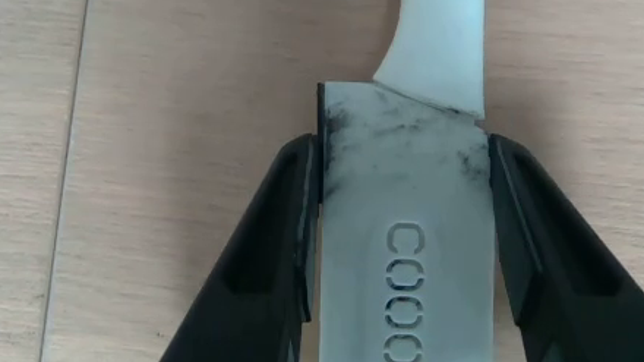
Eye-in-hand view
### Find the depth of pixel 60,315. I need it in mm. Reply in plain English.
The estimated depth of pixel 60,315 from the camera is 130 mm.

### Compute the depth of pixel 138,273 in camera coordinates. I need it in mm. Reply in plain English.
The distance between the lens and pixel 138,273 is 131 mm.

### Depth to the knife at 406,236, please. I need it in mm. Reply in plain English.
In camera coordinates, the knife at 406,236 has a depth of 115 mm.

